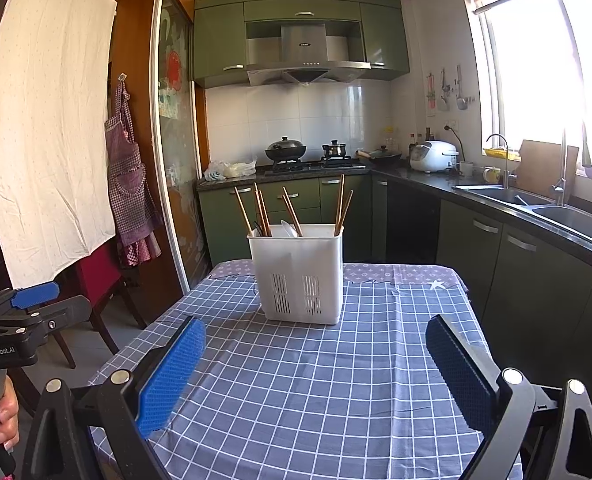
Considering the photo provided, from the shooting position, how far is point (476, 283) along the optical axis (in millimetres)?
897

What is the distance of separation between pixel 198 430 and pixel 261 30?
8.279ft

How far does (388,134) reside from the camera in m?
2.35

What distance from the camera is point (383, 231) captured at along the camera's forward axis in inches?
73.30

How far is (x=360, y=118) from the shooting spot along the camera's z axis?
230.2 centimetres

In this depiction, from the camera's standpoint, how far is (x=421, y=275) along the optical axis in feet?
1.84

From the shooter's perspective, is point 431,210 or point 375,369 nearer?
point 375,369

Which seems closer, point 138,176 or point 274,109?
point 138,176

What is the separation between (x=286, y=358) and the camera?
0.38m

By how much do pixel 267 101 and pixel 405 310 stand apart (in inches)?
88.42

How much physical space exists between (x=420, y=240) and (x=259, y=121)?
66.60 inches

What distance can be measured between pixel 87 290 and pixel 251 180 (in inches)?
50.38

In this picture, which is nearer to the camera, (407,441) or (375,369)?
(407,441)

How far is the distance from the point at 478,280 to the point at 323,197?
4.239 ft

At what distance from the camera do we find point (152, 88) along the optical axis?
107.9 centimetres

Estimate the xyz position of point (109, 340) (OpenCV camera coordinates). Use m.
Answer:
(-1.027, 0.536, 1.157)

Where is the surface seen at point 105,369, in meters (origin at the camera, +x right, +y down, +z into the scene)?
(-0.328, 0.215, 0.340)

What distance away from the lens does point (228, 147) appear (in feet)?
7.44

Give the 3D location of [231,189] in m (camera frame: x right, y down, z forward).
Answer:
(-0.459, -0.362, 1.881)

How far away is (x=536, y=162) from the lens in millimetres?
919

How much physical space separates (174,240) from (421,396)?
1.38 meters

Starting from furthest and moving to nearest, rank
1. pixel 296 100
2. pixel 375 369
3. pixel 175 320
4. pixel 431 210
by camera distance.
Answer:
1. pixel 296 100
2. pixel 431 210
3. pixel 175 320
4. pixel 375 369

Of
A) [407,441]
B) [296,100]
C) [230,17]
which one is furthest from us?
[296,100]
